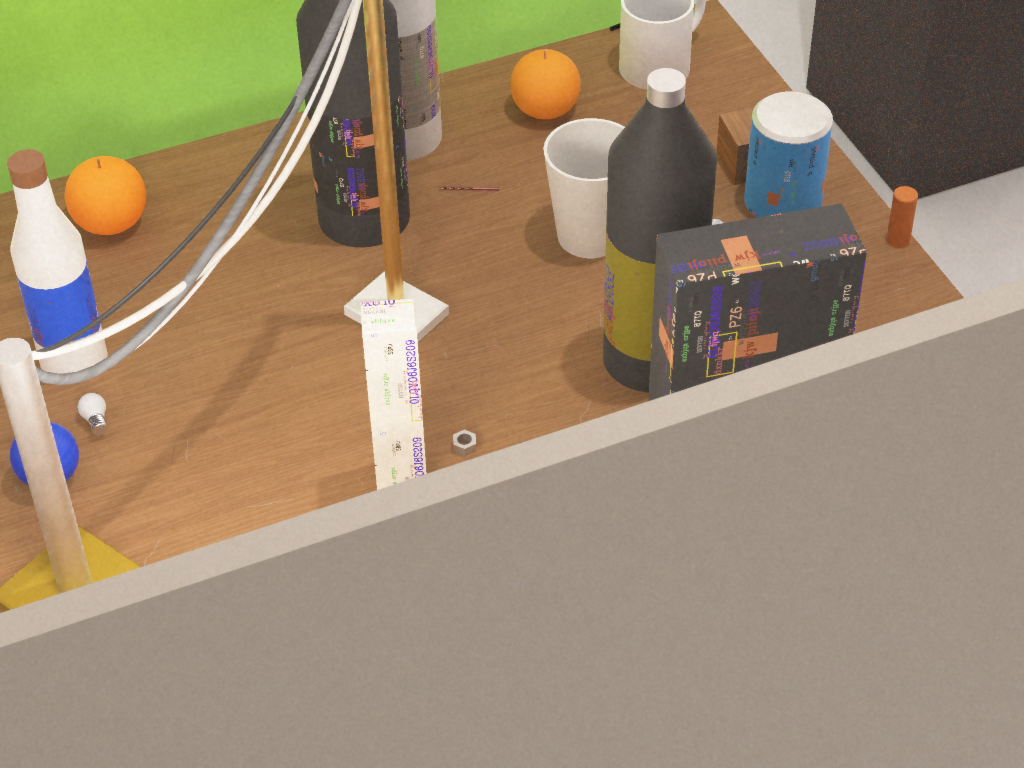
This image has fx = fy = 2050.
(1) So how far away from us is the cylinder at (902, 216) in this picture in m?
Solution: 1.89
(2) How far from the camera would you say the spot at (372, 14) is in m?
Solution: 1.61
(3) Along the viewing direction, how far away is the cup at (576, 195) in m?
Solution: 1.85
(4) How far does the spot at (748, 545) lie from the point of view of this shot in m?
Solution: 1.17
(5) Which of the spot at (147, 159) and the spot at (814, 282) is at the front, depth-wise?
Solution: spot at (814, 282)
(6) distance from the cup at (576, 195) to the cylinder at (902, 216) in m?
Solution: 0.31
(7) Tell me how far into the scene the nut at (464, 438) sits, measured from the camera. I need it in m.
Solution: 1.76
